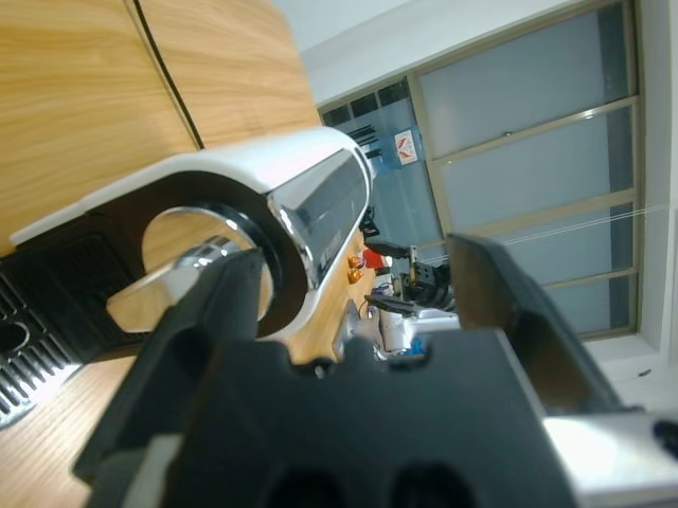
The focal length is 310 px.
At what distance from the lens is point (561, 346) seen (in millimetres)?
66

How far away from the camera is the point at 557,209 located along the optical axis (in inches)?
88.08

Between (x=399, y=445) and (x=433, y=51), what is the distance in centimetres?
227.4

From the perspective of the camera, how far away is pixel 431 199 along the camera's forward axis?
2.39 meters

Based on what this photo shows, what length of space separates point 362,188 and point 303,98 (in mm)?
669

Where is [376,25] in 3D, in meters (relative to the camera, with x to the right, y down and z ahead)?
(0.178, -1.460, 1.835)

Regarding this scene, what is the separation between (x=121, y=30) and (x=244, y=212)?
345mm

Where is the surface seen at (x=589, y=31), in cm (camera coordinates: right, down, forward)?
(142.0, -142.1, 177.2)

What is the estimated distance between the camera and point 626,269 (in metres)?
2.33

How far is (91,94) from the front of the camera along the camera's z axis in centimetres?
27.6

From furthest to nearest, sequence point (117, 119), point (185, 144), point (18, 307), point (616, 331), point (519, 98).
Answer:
1. point (616, 331)
2. point (519, 98)
3. point (185, 144)
4. point (117, 119)
5. point (18, 307)

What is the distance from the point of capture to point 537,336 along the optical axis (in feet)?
0.23

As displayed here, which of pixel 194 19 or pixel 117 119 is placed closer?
pixel 117 119

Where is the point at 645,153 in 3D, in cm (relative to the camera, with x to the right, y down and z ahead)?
(188.5, -75.9, 193.1)

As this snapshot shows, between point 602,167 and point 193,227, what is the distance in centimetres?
270.9

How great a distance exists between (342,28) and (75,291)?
2.26 metres

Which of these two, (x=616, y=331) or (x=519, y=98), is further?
(x=616, y=331)

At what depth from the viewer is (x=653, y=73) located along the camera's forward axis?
167.4 cm

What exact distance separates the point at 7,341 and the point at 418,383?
0.24 m

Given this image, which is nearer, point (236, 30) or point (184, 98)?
point (184, 98)

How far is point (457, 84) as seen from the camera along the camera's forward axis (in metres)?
2.03

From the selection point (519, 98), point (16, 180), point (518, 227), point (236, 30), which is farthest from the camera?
point (518, 227)

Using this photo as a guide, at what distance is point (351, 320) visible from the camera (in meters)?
0.75
